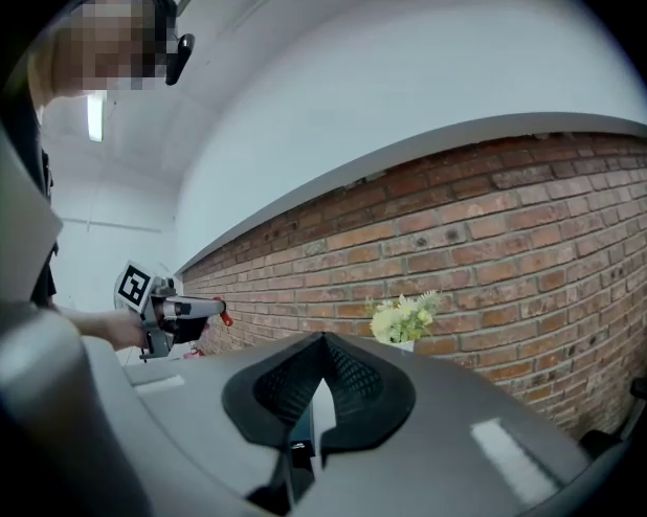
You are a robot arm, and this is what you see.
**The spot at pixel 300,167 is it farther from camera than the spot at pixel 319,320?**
nope

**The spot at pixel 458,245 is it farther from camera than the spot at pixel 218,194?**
nope

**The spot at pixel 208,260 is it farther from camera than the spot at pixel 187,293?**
nope

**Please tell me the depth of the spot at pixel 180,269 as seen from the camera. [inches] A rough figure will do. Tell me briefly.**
Somewhere near 64 in.

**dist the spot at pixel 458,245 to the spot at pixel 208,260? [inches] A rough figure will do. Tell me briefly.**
Roughly 66 in.

